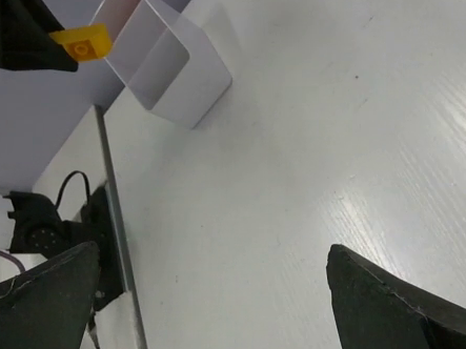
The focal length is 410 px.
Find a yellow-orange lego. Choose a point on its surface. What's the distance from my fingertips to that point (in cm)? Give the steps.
Where the fingertips would meet: pixel (211, 253), depth ≈ 14.9 cm
Yellow-orange lego: pixel (85, 43), depth ≈ 45.5 cm
Forward = object depth − fingertip depth = 45.5 − 14.9 = 30.6 cm
Right of the fingertips ≈ -15.0 cm
Down from the fingertips ≈ -19.4 cm
Total distance = √(forward² + right² + down²) = √(30.6² + (-15.0)² + (-19.4)²) = 39.2 cm
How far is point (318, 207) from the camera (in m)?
0.39
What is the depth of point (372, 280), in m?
0.11
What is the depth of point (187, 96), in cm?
51.5
